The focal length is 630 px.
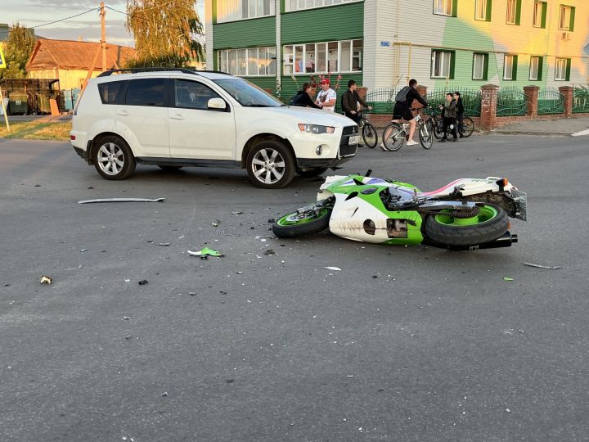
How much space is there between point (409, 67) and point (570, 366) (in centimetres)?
2723

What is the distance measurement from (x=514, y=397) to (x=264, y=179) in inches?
288

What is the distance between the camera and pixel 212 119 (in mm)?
10398

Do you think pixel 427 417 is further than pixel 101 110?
No

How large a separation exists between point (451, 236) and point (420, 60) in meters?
26.1

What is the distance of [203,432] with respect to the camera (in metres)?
2.97

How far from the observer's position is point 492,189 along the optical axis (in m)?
6.11

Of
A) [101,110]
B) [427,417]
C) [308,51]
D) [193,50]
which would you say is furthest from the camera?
[193,50]

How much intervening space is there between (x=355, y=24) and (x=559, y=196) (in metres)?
21.4

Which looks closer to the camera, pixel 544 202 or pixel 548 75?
pixel 544 202

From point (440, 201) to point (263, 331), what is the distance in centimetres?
264

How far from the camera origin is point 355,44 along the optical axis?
29641mm

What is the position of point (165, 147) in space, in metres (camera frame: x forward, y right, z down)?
(10.79, -2.20, -1.25)

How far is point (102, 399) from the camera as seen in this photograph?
3303mm

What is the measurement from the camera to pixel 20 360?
12.4 feet

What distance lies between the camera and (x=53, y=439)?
9.55 ft

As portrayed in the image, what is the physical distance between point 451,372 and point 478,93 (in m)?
25.5

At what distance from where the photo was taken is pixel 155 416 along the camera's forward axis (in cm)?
312

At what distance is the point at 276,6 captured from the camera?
32.9 m

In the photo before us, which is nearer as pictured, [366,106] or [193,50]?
[366,106]

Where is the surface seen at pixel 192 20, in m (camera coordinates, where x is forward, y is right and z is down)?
(47.25, -7.61, -15.00)

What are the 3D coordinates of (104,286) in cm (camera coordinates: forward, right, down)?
(527, -158, 54)

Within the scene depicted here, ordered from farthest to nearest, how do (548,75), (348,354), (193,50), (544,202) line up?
(193,50) → (548,75) → (544,202) → (348,354)
